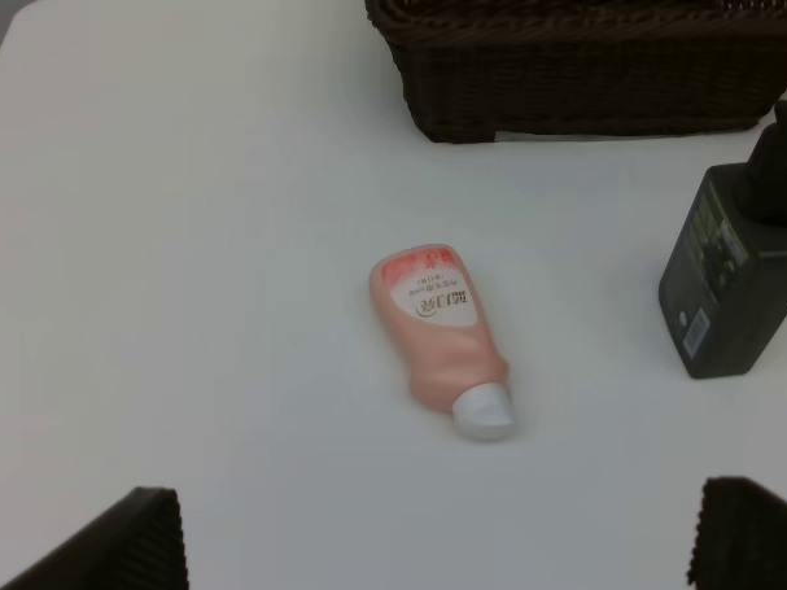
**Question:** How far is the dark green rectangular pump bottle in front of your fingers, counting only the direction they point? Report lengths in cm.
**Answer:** 23.2cm

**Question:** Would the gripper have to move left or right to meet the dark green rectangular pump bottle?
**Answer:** Right

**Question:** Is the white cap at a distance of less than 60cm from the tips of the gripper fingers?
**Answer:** Yes

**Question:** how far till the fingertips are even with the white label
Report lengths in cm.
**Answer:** 28.2cm

